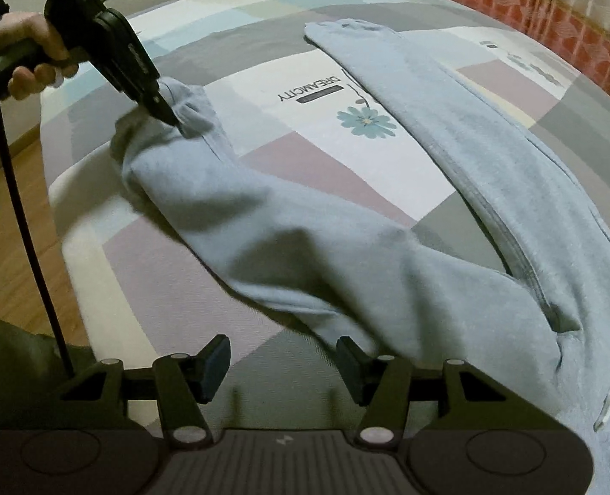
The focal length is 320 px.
- how far away is point x=454, y=315 from the blue flower located at x=365, y=121
(in m) Number only.
= 0.249
- how far away is point x=288, y=262 from the bed cover located at x=295, y=156
(in m) Number only.
= 0.131
- how far away is point x=438, y=326 from point x=73, y=135
(in m) Number only.
= 0.504
- how far away is point x=503, y=39 from point x=402, y=203
(in m) Number only.
= 0.876
- Check if the blue flower located at x=365, y=121 is closer to camera than point x=438, y=326. True or false?
= false
- Note to self: check how much farther the bed cover located at x=295, y=156 is from the camera than point x=288, y=262. (in m) Number only.
= 0.086
- What's the z-distance of point x=402, y=203 from the camera? (in m) Number only.
= 0.269
- As seen in the photo, which lies farther from the camera: point x=503, y=39 or point x=454, y=315?
= point x=503, y=39
